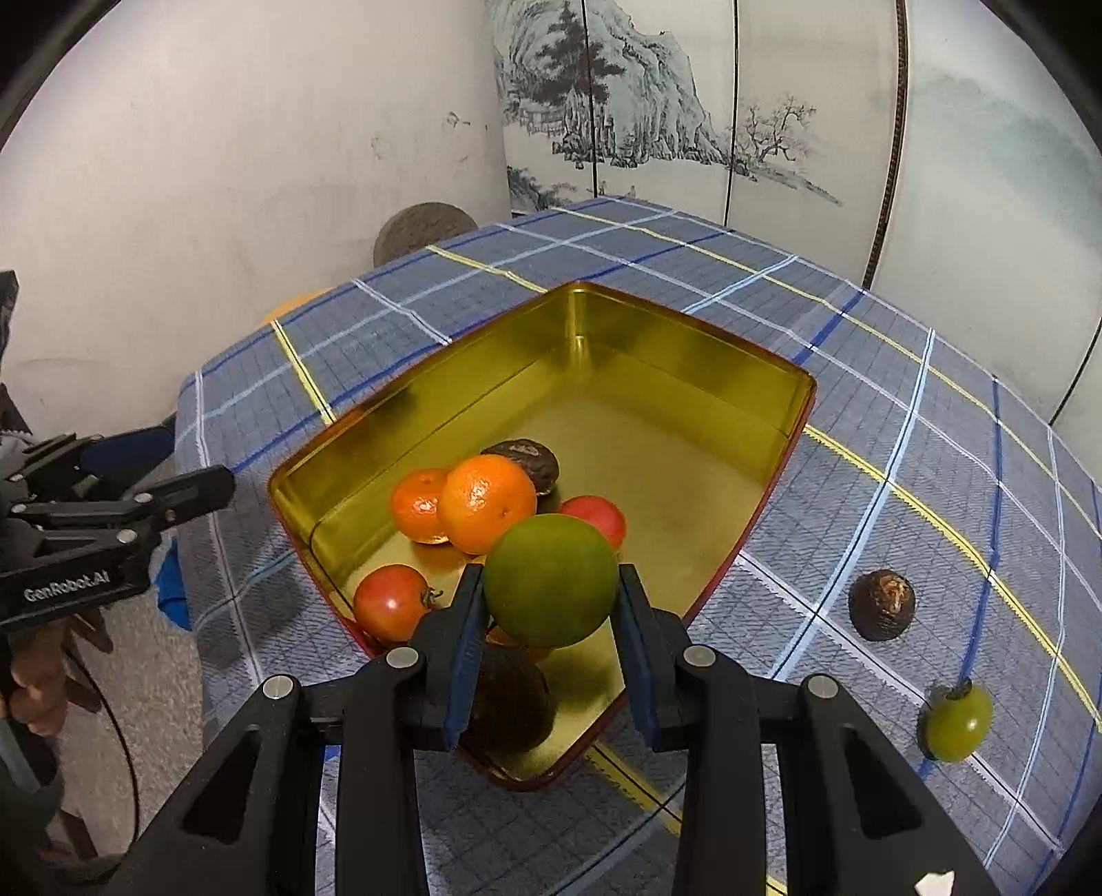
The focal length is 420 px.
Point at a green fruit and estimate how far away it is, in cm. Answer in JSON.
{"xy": [552, 571], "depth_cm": 9.7}
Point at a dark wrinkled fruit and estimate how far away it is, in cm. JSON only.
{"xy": [881, 598], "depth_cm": 14.0}
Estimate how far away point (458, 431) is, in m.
0.251
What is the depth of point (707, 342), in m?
0.235
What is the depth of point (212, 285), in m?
1.056
